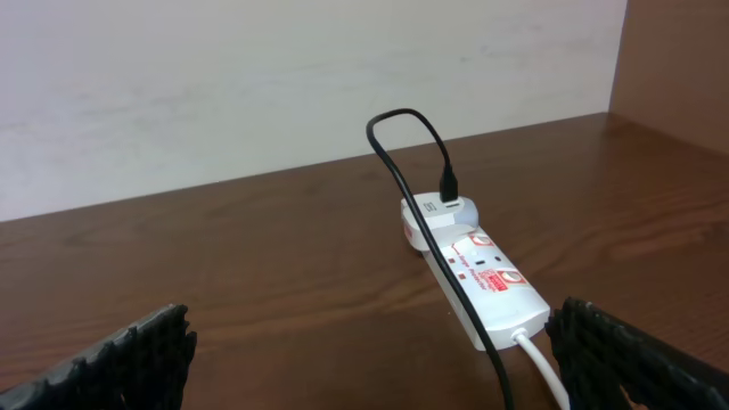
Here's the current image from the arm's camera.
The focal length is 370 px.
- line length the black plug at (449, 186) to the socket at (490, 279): 10 cm.
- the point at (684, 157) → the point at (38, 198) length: 95 cm.
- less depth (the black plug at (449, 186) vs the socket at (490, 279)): The socket.
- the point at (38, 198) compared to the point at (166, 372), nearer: The point at (166, 372).
